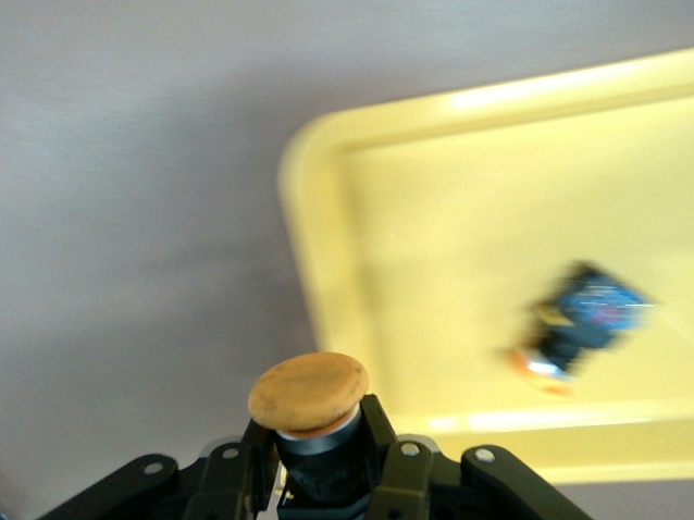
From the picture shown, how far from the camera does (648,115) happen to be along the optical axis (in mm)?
214

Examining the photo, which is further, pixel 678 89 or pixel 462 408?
pixel 462 408

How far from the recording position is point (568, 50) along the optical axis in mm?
204

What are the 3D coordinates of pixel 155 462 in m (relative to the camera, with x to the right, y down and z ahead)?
(-0.050, 0.053, 0.109)

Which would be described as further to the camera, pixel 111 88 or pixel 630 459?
pixel 630 459

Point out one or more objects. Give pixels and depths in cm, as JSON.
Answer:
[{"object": "round yellow-orange cap", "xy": [309, 392], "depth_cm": 12.6}]

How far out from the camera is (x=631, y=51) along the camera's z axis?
0.202 m

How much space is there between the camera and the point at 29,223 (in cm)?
27.2

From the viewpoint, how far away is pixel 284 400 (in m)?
0.125

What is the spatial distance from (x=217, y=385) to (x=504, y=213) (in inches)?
9.24

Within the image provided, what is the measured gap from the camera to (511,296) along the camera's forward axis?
26.3 centimetres

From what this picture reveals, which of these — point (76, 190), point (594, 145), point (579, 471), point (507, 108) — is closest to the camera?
point (507, 108)

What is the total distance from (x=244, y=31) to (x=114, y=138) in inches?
3.90

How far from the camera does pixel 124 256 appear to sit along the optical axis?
0.275m

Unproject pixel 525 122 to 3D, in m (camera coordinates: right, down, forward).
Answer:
(0.093, -0.072, 0.218)

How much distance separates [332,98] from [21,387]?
33.2 centimetres

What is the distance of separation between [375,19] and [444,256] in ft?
0.440

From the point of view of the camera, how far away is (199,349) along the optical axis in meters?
0.301
